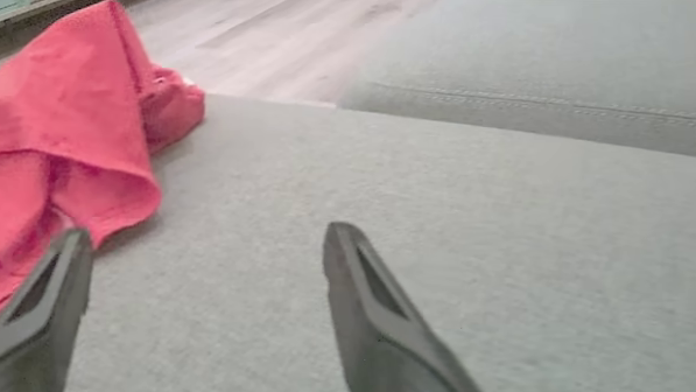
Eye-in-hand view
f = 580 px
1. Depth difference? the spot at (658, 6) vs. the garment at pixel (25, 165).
32.6 cm
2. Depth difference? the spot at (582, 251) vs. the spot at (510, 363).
5.7 cm
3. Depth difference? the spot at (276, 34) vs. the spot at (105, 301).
170.1 cm
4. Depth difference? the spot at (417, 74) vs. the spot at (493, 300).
35.4 cm
